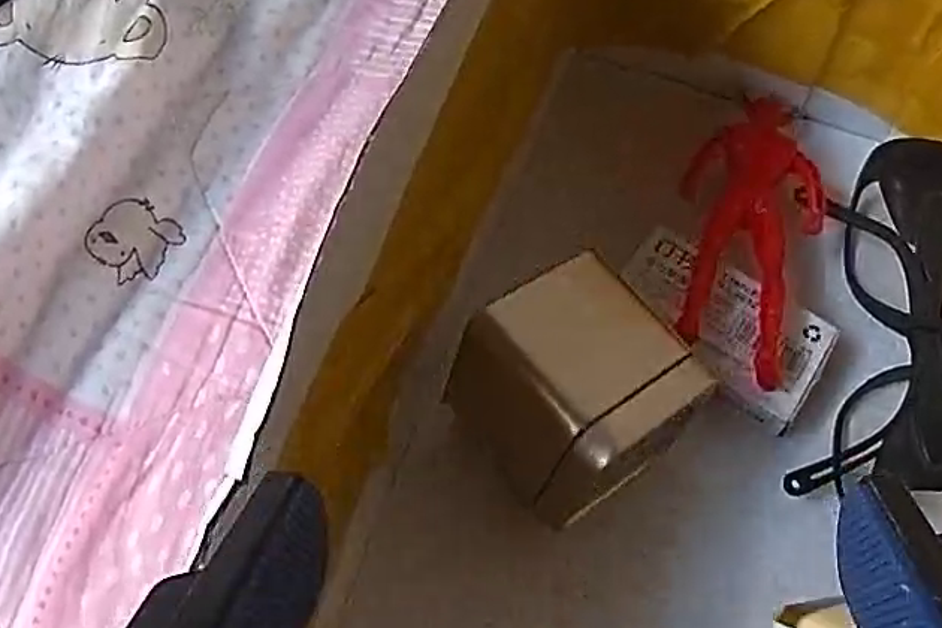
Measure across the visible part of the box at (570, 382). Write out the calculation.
Actual size ≈ 5.7 cm
Edges: (489, 451), (652, 314)
Size in pixels = √((652 - 489)² + (451 - 314)²) = 213 px
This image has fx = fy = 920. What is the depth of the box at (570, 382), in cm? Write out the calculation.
Distance from the camera = focal length × actual size / size in pixels = 920 × 5.7 / 213 = 24.6 cm
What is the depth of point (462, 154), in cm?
24.1
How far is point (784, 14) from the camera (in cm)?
29.8
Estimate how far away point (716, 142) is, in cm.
30.9
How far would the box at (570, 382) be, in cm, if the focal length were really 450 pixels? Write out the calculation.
Distance from the camera = focal length × actual size / size in pixels = 450 × 5.7 / 213 = 12.0 cm
